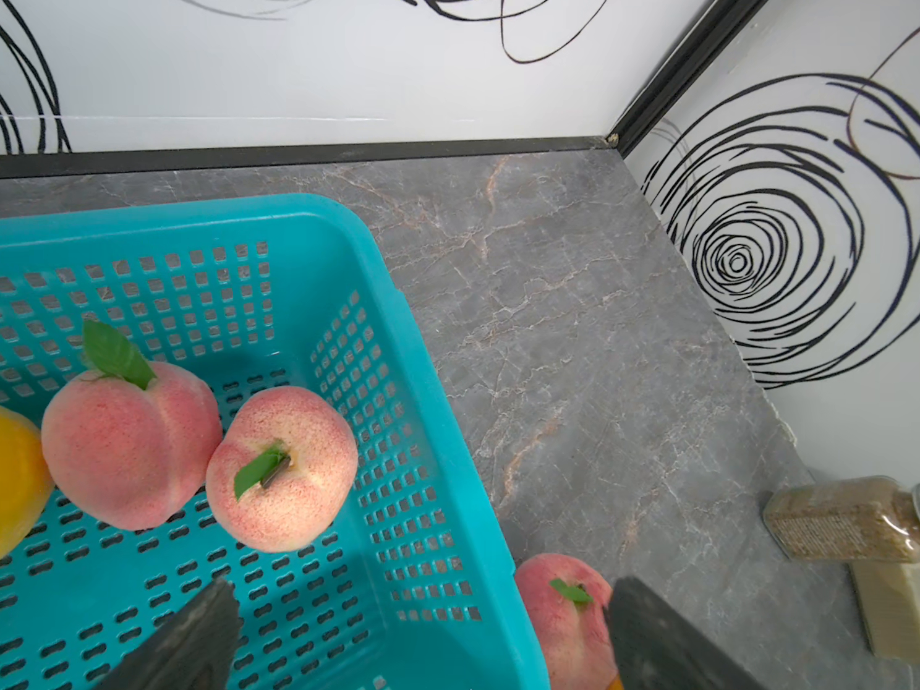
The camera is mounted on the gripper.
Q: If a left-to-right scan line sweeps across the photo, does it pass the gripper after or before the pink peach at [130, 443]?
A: after
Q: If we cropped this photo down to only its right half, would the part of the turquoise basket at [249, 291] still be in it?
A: no
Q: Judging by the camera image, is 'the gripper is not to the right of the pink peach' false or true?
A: false
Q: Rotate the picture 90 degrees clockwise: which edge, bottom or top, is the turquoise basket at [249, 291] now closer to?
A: top
